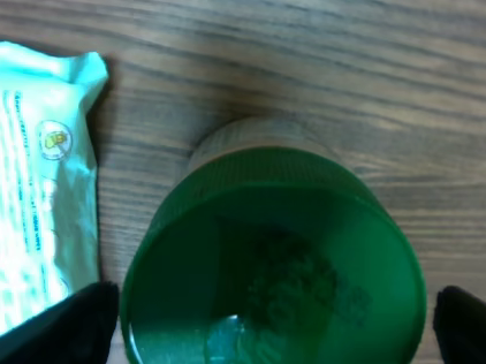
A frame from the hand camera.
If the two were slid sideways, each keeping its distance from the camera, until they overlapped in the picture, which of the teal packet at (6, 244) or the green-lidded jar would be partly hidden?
The teal packet.
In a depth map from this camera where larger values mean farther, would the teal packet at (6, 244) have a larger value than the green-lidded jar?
Yes.
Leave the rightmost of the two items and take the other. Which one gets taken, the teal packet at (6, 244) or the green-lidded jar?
The teal packet.
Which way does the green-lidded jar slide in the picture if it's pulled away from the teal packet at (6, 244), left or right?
Right.
